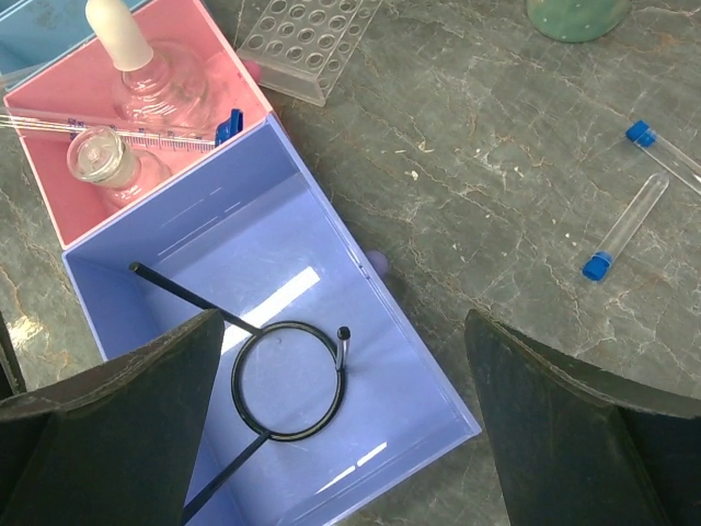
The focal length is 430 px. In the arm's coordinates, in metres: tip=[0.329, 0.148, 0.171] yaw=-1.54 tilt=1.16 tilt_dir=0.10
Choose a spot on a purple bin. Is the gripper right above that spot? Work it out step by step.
Purple bin: at (244, 230)
Going straight down, the gripper lands at: (358, 338)
Offset right in the image ≈ -0.103 m
Offset up in the image ≈ 0.100 m
Image right, in the arm's axes = (cos(yaw), sin(yaw)) = (cos(-1.54), sin(-1.54)) = (0.031, -1.000)
Image up, in the arm's axes = (-sin(yaw), cos(yaw)) = (1.000, 0.031)
Move = offset right * image right + offset up * image up = -0.103 * (0.031, -1.000) + 0.100 * (1.000, 0.031) = (0.097, 0.106) m
Goal = tip + move = (0.329, 0.148) + (0.097, 0.106) = (0.426, 0.254) m
Length of the move = sqrt(0.097^2 + 0.106^2) = 0.144 m
Lined up (within 0.02 m)? 0.144 >= 0.02, so no
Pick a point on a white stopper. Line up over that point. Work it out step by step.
White stopper: at (111, 19)
Going straight down, the gripper lands at: (358, 338)
Offset right in the image ≈ -0.158 m
Offset up in the image ≈ 0.206 m
Image right, in the arm's axes = (cos(yaw), sin(yaw)) = (cos(-1.54), sin(-1.54)) = (0.031, -1.000)
Image up, in the arm's axes = (-sin(yaw), cos(yaw)) = (1.000, 0.031)
Move = offset right * image right + offset up * image up = -0.158 * (0.031, -1.000) + 0.206 * (1.000, 0.031) = (0.201, 0.164) m
Goal = tip + move = (0.329, 0.148) + (0.201, 0.164) = (0.530, 0.312) m
Length of the move = sqrt(0.201^2 + 0.164^2) = 0.259 m
Already lined up (within 0.02 m)? 0.259 >= 0.02, so no
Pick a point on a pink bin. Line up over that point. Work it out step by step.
Pink bin: at (73, 87)
Going straight down, the gripper lands at: (358, 338)
Offset right in the image ≈ -0.237 m
Offset up in the image ≈ 0.213 m
Image right, in the arm's axes = (cos(yaw), sin(yaw)) = (cos(-1.54), sin(-1.54)) = (0.031, -1.000)
Image up, in the arm's axes = (-sin(yaw), cos(yaw)) = (1.000, 0.031)
Move = offset right * image right + offset up * image up = -0.237 * (0.031, -1.000) + 0.213 * (1.000, 0.031) = (0.206, 0.244) m
Goal = tip + move = (0.329, 0.148) + (0.206, 0.244) = (0.535, 0.392) m
Length of the move = sqrt(0.206^2 + 0.244^2) = 0.319 m
Already lined up (within 0.02 m)? 0.319 >= 0.02, so no
